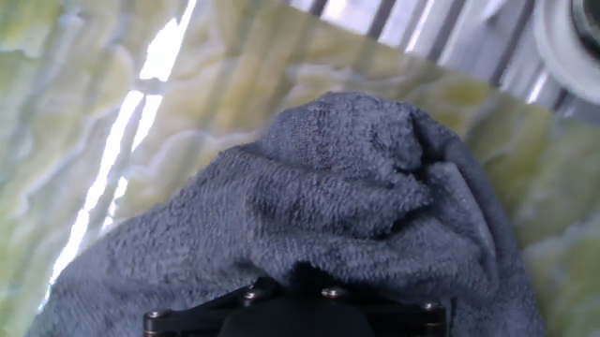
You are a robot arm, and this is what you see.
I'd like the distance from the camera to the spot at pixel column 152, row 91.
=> 28.1 centimetres
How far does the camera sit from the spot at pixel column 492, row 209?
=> 21.4 centimetres
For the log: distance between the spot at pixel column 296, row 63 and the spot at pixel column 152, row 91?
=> 9.8 centimetres
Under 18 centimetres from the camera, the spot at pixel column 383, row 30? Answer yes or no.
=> No
